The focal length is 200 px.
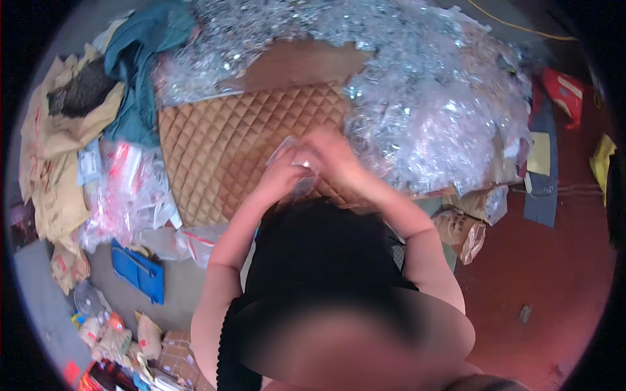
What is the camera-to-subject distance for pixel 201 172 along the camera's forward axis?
57.7cm

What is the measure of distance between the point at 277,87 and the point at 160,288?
1.913 meters

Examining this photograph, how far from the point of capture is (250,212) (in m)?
0.385

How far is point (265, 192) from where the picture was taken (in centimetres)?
39.5

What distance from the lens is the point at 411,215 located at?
0.376m

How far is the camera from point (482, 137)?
0.617m

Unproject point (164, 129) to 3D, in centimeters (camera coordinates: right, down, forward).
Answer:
(-46.3, -21.5, 45.2)

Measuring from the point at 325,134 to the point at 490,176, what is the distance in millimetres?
970

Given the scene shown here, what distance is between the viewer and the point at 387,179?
648 mm

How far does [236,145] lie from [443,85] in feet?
2.523

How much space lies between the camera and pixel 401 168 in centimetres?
62.5

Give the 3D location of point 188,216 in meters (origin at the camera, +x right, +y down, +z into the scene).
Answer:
(-0.449, 0.057, 0.602)

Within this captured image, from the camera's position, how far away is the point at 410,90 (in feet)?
1.776

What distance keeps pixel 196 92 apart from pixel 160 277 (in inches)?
64.18

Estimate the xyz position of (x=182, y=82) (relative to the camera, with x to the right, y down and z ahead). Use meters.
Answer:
(-0.438, -0.385, 0.460)

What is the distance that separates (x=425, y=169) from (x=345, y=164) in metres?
0.432

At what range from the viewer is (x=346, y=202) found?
2.211 ft
